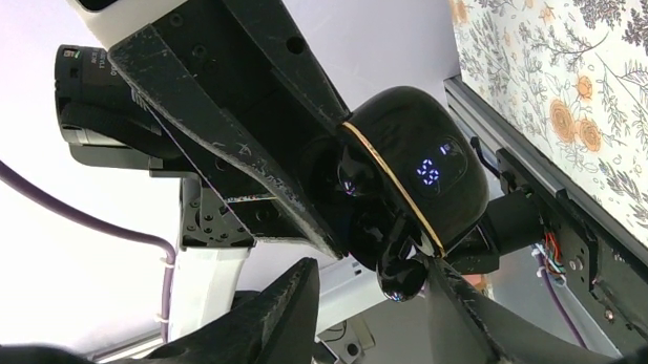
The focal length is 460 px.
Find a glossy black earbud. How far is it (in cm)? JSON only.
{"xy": [401, 274], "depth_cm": 14.5}
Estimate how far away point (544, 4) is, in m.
0.355
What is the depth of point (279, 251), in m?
0.821
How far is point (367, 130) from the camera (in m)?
0.131
